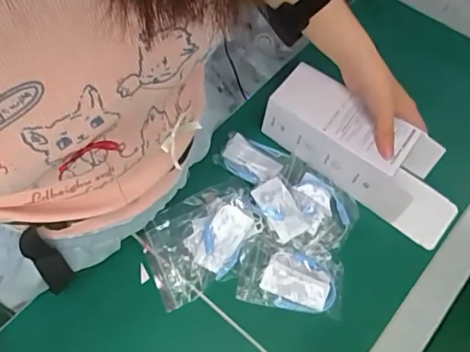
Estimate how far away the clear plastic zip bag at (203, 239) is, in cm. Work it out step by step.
Edge pixels: (151, 271), (261, 216)
Actual size ≈ 13.5 cm
Size in the image = √((261 - 151)² + (271 - 216)²) = 123 px
Focal length ≈ 480 px
Distance = focal length · actual size / size in the image = 480 · 13.5 / 123 = 52.7 cm
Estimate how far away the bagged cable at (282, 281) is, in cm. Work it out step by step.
Edge pixels: (239, 267), (340, 283)
Actual size ≈ 11.1 cm
Size in the image = √((340 - 239)² + (283 - 267)²) = 102 px
Distance = focal length · actual size / size in the image = 480 · 11.1 / 102 = 52.2 cm
